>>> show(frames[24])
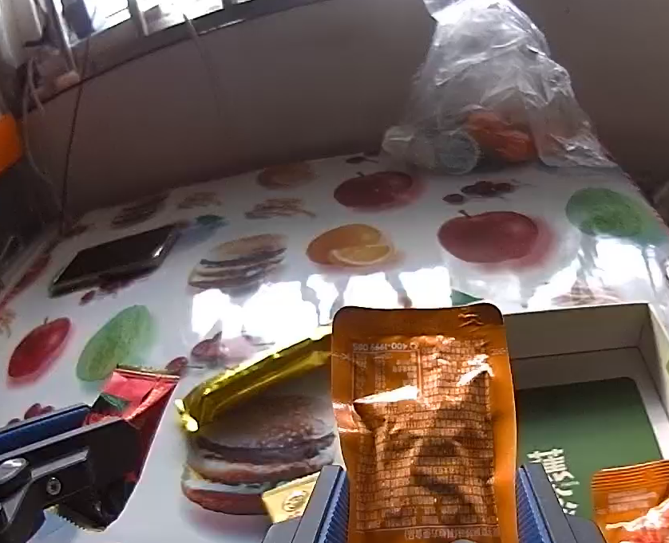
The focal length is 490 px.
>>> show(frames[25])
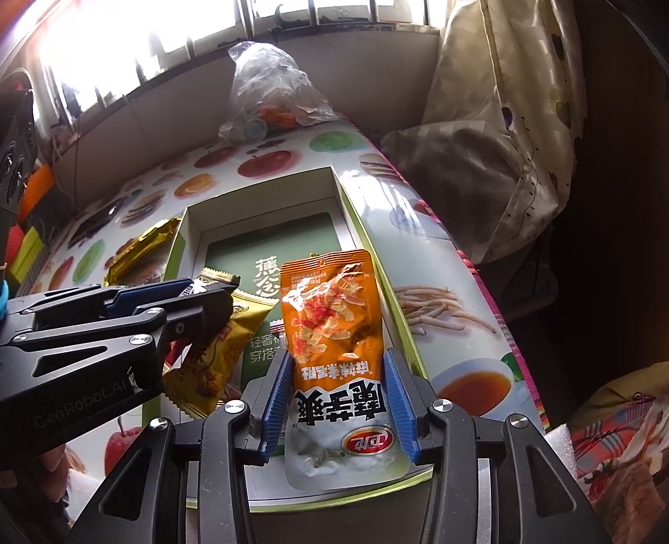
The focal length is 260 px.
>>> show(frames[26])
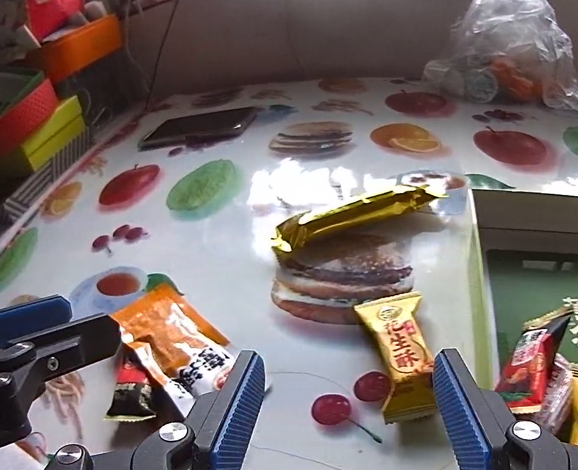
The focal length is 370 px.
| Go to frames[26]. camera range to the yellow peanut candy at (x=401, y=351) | 175 millimetres |
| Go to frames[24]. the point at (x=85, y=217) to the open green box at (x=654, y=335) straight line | 750 millimetres |
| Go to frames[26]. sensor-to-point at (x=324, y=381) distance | 194 millimetres |
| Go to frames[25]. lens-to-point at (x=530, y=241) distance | 400 millimetres |
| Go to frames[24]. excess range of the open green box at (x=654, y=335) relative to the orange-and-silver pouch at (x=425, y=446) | 106 millimetres |
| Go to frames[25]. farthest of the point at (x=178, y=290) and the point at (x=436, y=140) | the point at (x=436, y=140) |
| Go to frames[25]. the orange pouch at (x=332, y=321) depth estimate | 126 millimetres |
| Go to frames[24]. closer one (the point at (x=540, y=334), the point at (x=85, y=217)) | the point at (x=540, y=334) |
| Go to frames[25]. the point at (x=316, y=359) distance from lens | 114 millimetres |
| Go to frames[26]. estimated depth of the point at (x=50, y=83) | 505 millimetres |
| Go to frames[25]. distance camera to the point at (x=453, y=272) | 179 millimetres |
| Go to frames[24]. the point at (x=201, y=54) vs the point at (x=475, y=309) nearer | the point at (x=475, y=309) |
